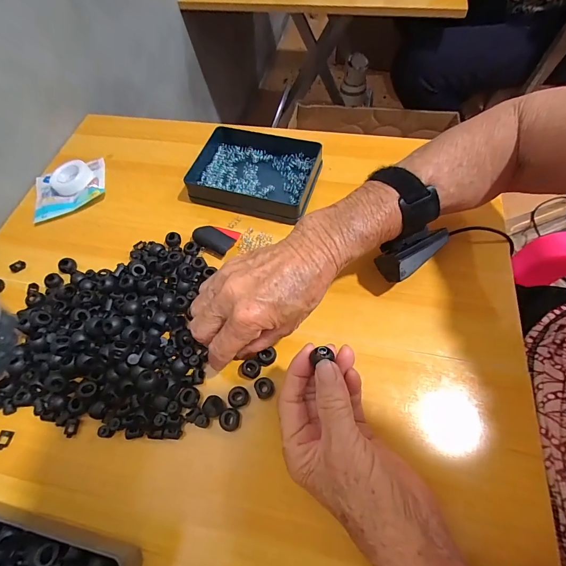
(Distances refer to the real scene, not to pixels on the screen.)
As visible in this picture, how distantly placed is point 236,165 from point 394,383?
1.056 ft

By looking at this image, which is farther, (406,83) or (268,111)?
(268,111)

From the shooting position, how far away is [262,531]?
23.7 cm

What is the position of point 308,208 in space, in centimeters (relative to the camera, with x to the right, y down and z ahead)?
(3.1, -9.1, 38.7)

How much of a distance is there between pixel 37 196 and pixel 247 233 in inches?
11.62

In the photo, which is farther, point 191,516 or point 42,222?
point 42,222

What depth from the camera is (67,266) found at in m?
0.35

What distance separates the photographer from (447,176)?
26.4 centimetres

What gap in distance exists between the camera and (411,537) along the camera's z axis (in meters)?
0.18

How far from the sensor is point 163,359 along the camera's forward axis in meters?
0.29

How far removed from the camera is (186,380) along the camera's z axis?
286 mm

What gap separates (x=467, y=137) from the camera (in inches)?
10.44

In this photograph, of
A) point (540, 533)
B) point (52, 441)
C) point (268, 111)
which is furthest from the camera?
point (268, 111)

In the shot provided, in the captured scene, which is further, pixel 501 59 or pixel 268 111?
pixel 268 111

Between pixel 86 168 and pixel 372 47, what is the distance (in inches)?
39.59

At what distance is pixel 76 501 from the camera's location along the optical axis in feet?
0.82

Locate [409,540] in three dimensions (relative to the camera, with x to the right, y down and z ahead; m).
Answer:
(0.069, 0.140, 0.175)

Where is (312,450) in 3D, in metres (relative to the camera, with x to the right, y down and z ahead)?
(0.020, 0.113, 0.217)

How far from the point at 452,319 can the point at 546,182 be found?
13.9cm

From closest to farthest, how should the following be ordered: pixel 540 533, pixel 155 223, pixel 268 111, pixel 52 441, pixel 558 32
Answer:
1. pixel 540 533
2. pixel 52 441
3. pixel 155 223
4. pixel 558 32
5. pixel 268 111

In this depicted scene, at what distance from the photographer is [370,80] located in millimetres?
1321

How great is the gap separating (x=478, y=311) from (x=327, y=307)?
0.14m

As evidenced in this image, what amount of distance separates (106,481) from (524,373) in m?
0.36
